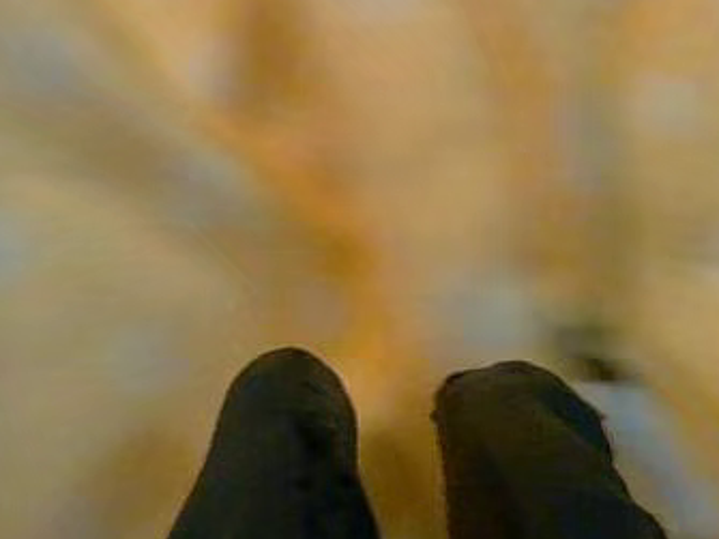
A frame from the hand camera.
From the viewpoint of this shot, is the spot at pixel (408, 325) under 0.2 m away?
Yes.

how far away is the spot near (348, 196) from the camera in this shot
Use m. Digits only.
0.117

Looking at this photo, what's the depth of the spot at pixel (451, 200)? Use m. Digits only.
0.120

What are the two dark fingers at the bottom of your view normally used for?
They are normally used for gripping and holding objects.

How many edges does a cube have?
Twelve edges

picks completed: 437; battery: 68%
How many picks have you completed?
I have completed 437 picks.

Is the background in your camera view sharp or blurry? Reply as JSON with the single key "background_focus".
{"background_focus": "blurry"}

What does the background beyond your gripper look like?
It is a mottled mix of tan and orange with some pale greyish patches, and I can't tell what it is.

what is distance of the spot at pixel (715, 336) to the camera
Use m. Digits only.
0.129

